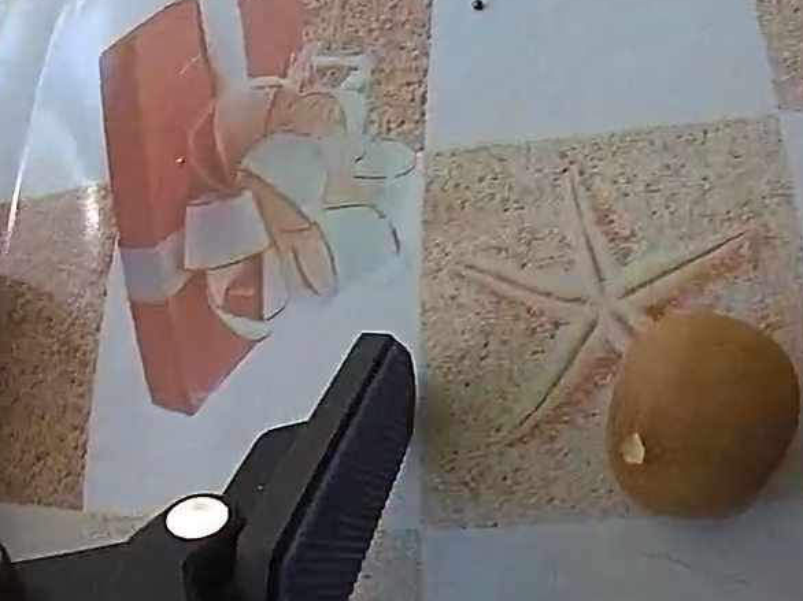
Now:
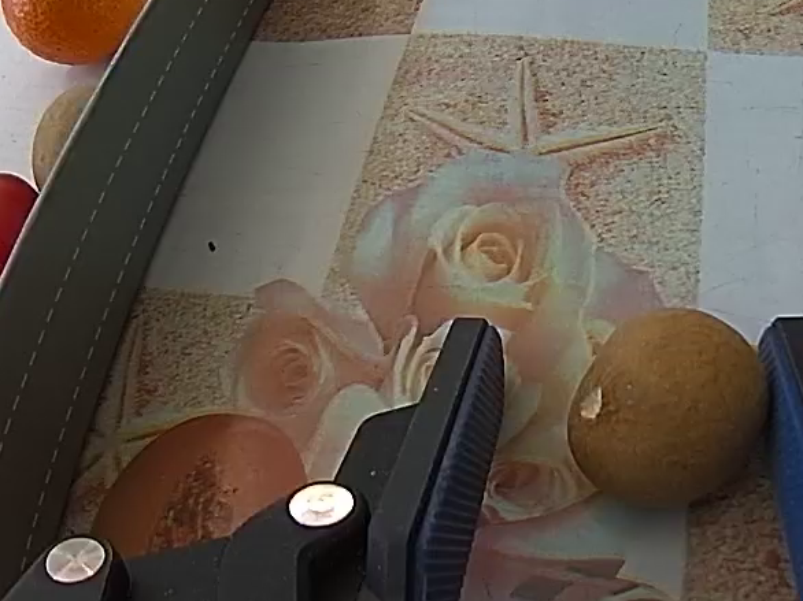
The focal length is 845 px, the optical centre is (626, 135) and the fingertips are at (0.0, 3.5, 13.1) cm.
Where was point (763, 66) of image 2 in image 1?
[496, 558]
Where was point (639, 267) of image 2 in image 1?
out of view
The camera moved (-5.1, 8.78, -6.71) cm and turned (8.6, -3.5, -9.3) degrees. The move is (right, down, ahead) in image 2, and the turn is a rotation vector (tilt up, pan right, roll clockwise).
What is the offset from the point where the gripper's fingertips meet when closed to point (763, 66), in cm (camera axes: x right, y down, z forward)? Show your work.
Same point in image 1: (496, 558)
Lens distortion: large, but it mostly cancels out here
With the camera's turn undone = (496, 558) rotated by (-8.6, 3.5, 9.3) degrees = (456, 699)
Parallax in y = 699 - 66 = 633 px
Pixels from centre = 699 - 135 = 564 px
Depth = (focal length * move down - pixels from centre * move ahead) / parallax = (845 * 8.78 - 564 * (-6.71)) / 633 = (7419.1 - (-3784.44)) / 633 = 11203.54 / 633 = 17.7 cm
Right of the camera = (x - centre x) * depth / focal length = (763 - 626) * 17.7 / 845 = 2.9 cm
Down from the camera = (y - centre y) * depth / focal length = (66 - 135) * 17.7 / 845 = -1.4 cm
From the fingertips = (right, down, depth) - fingertips = (2.9, -1.4, 17.7) - (0.0, 3.5, 13.1) = (2.9, -4.9, 4.6) cm
Between the fingers? no
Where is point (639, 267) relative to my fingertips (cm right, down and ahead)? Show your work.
Same point in image 1: out of view, so can't triangulate
Estimated depth ~ 13.9 cm
Right of the camera = (x - centre x) * depth / focal length = (639 - 626) * 13.9 / 845 = 0.2 cm
Down from the camera = (y - centre y) * depth / focal length = (267 - 135) * 13.9 / 845 = 2.2 cm
From the fingertips = (right, down, depth) - fingertips = (0.2, 2.2, 13.9) - (0.0, 3.5, 13.1) = (0.2, -1.3, 0.8) cm
Between the fingers? maybe
